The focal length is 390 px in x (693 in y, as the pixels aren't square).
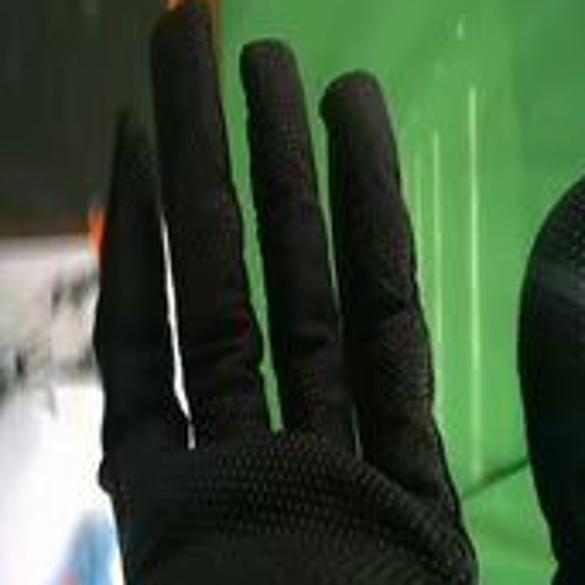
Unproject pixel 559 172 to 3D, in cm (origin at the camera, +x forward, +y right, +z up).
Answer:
(114.2, 76.8, 19.5)

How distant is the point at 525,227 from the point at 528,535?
0.546 meters

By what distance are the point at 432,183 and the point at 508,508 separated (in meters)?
0.629

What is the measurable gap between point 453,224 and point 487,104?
0.218 m

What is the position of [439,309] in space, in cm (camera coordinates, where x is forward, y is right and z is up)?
(125.0, 46.5, -3.0)

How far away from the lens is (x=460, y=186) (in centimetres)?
120.0

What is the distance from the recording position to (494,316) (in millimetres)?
1227

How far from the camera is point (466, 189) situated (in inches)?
47.19

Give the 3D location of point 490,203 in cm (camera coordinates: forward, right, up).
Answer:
(119.0, 59.7, 15.1)

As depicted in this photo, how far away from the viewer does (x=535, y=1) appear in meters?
1.141

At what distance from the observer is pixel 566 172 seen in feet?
3.732

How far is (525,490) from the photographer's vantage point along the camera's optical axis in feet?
4.100

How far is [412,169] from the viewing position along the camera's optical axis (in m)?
1.216

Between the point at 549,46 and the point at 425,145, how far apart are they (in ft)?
1.195

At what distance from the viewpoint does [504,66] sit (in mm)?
1158

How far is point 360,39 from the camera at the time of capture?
1219mm
